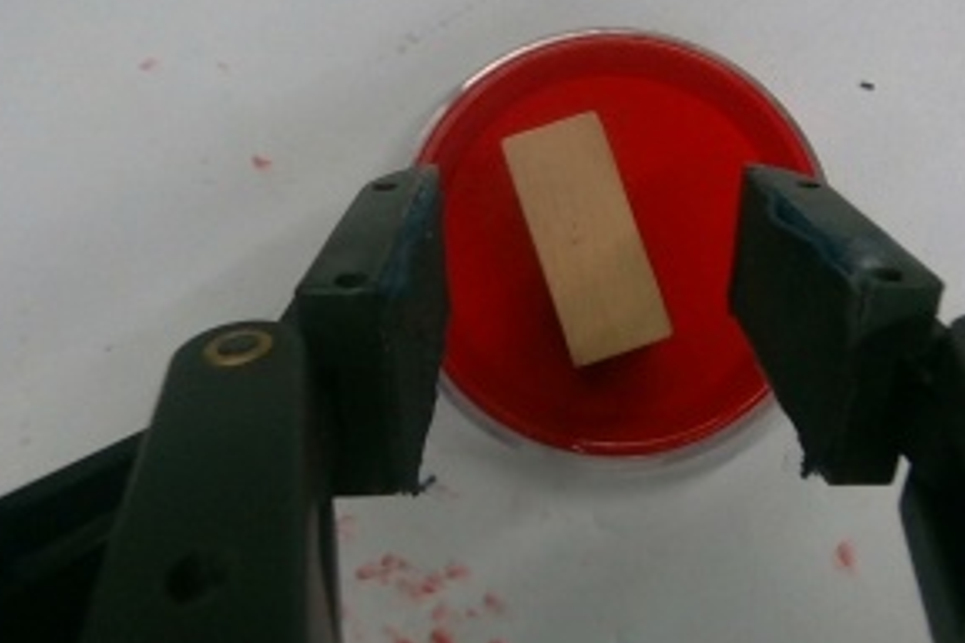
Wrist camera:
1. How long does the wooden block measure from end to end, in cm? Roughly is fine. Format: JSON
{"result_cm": 4}
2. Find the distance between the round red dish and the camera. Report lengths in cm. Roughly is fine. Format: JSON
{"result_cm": 13}
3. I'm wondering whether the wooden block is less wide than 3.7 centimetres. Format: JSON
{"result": true}
